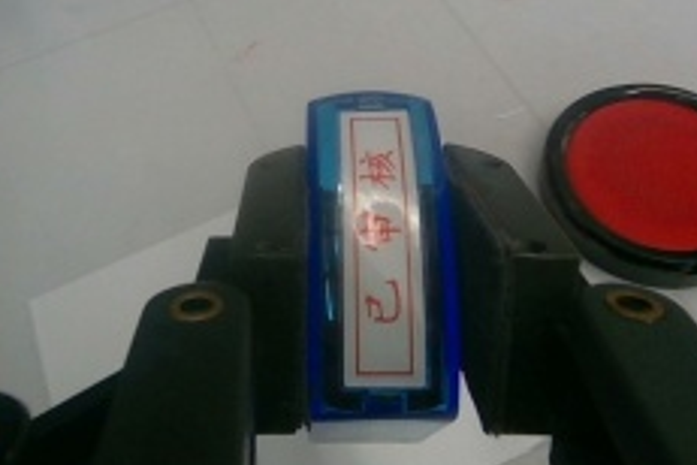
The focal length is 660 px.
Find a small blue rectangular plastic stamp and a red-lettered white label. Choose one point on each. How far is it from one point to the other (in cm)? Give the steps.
Small blue rectangular plastic stamp: at (381, 249), depth ≈ 8.9 cm
Red-lettered white label: at (384, 321), depth ≈ 8.6 cm
Offset across the image ≈ 0.9 cm
Depth offset = 8.9 − 8.6 = 0.3 cm
Total distance = √(offset across the image² + depth offset²) = √(0.9² + 0.3²) = 0.9 cm
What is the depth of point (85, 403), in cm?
6.7
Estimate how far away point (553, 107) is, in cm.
23.3
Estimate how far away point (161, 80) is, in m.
0.256
